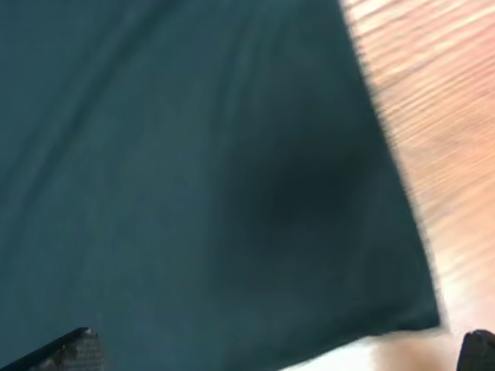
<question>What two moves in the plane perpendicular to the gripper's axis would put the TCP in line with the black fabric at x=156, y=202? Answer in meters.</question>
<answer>left 0.086 m / down 0.034 m</answer>
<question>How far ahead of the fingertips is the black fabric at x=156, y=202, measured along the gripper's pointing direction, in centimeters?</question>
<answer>17.0 cm</answer>
